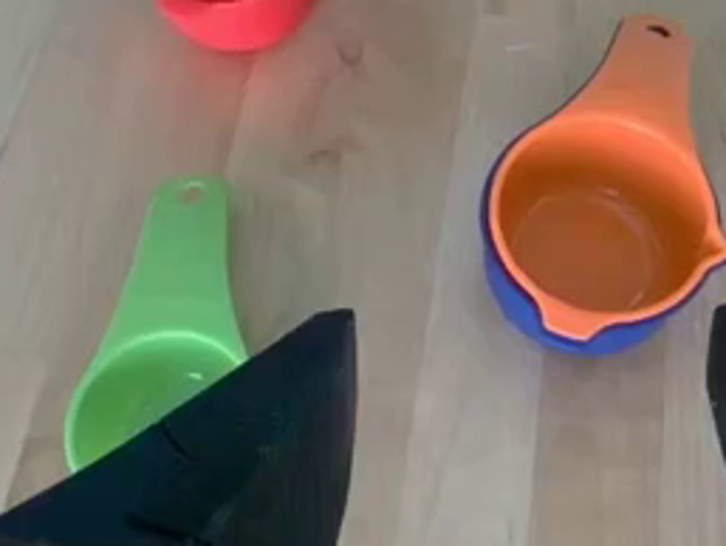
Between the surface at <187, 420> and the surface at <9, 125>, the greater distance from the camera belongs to the surface at <9, 125>.
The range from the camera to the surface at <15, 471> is 14.1 in.
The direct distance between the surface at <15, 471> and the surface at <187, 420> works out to 12.2 in.
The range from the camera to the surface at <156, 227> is 14.2 in.
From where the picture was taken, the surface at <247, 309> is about 14.7 in away.
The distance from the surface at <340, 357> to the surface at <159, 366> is 10.4 in.
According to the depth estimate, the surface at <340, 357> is 3.6 in from the camera.
